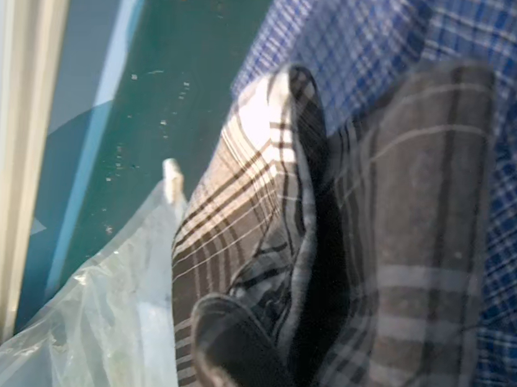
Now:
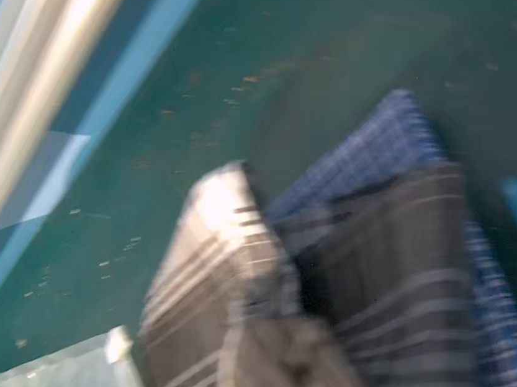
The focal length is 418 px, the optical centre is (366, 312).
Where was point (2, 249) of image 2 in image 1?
[84, 137]
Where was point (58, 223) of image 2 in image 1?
[124, 94]
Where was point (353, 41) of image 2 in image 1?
out of view
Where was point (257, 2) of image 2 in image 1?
out of view
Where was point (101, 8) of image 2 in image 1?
out of view
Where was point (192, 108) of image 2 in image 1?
out of view
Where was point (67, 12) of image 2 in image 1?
out of view
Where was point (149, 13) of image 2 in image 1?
out of view
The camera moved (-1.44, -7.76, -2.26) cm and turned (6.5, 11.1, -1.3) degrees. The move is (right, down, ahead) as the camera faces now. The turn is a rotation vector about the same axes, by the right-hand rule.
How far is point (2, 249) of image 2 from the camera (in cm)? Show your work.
Match in image 1: (84, 137)
Lens distortion: small, but non-square pixels can throw off triangulation
Depth by eye: about 42.9 cm
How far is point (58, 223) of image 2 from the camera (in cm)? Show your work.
Match in image 1: (124, 94)
Lens distortion: small, but non-square pixels can throw off triangulation
Depth by eye: about 38.9 cm
